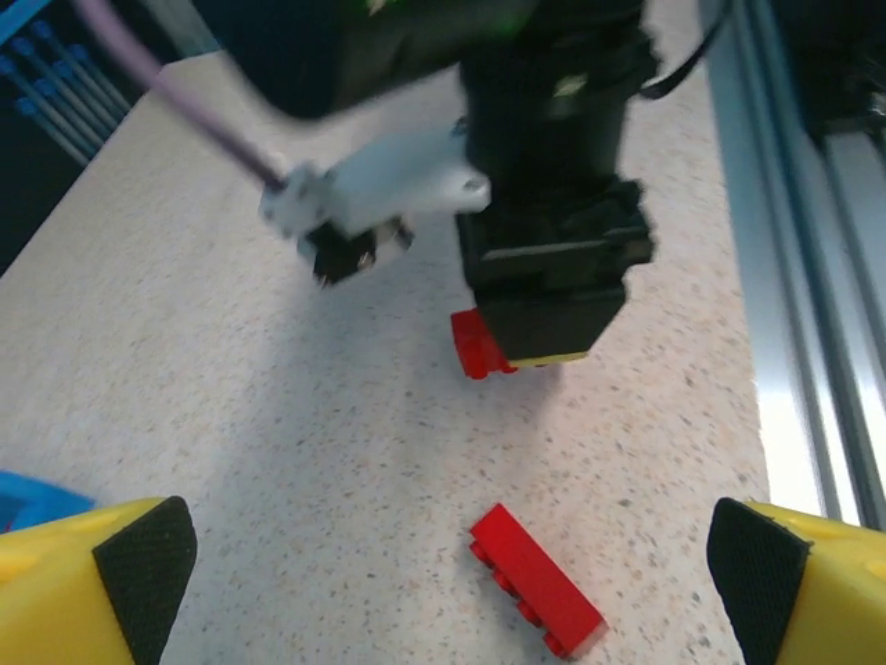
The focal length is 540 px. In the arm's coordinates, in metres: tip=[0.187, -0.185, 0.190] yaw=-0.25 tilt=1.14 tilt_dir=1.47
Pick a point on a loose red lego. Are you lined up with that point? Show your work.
Loose red lego: at (539, 579)
Where the gripper would land if it went straight down: (567, 645)
Error right in the image ≈ -0.009 m
Error up in the image ≈ 0.023 m
Image right, in the arm's axes = (cos(yaw), sin(yaw)) = (cos(-0.25), sin(-0.25)) = (0.969, -0.247)
Image up, in the arm's axes = (-sin(yaw), cos(yaw)) = (0.247, 0.969)
Move = error right · image right + error up · image up = -0.009 · (0.969, -0.247) + 0.023 · (0.247, 0.969) = (-0.003, 0.025) m
Target = tip + move = (0.187, -0.185) + (-0.003, 0.025) = (0.184, -0.160) m
Distance to move = √((-0.003)² + 0.025²) = 0.025 m
Lined up (within 0.02 m)? 0.025 ≥ 0.02, so no
